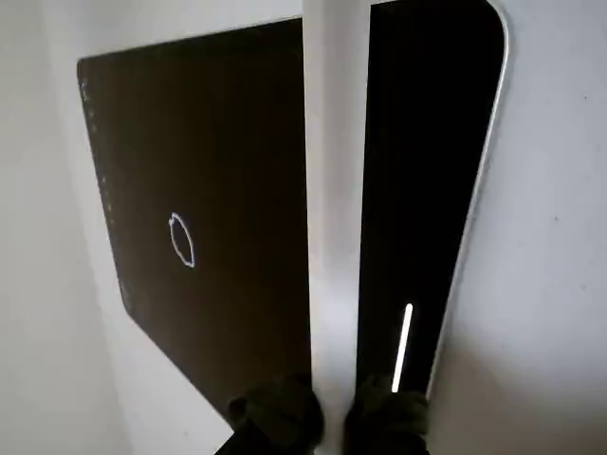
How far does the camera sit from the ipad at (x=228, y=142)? The depth is 14.0 centimeters.
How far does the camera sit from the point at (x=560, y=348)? The depth is 9.4 centimeters.
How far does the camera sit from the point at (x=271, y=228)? The depth is 13.5 centimeters.
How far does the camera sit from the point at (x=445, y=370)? The depth is 12.2 centimeters.
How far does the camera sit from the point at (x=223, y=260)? The depth is 17.0 centimeters.
